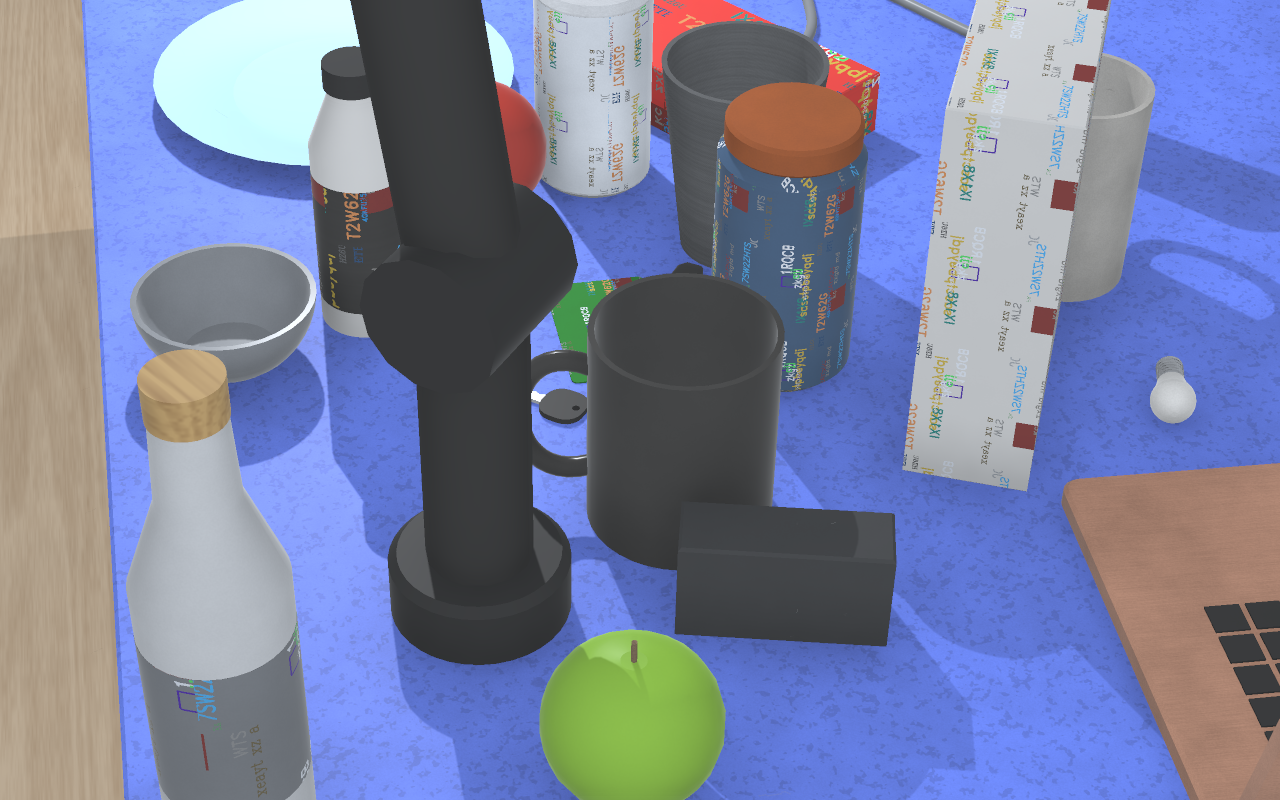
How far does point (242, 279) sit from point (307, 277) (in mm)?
47

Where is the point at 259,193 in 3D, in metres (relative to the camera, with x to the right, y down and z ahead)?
(-0.216, -0.117, 1.268)

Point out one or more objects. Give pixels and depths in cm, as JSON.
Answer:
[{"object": "box", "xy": [1002, 236], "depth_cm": 99.2}, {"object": "bowl", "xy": [227, 305], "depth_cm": 116.6}]

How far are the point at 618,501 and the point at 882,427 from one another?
166 millimetres

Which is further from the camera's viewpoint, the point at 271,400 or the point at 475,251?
the point at 271,400

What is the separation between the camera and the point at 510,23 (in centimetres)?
142.8

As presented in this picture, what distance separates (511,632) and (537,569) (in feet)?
0.100

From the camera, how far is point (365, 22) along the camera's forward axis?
81.5 centimetres

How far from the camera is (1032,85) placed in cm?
97.7

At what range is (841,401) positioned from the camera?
3.704ft

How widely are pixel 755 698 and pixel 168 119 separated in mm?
573

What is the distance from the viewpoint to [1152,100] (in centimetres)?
114.5

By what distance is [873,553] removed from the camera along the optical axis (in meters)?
0.962

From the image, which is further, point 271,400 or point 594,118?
point 594,118

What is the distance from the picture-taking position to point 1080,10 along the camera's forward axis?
3.383 feet

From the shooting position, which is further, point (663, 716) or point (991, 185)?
point (991, 185)

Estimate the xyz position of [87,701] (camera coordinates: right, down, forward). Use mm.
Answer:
(-479, 261, 1938)

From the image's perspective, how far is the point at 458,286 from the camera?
85.2 centimetres
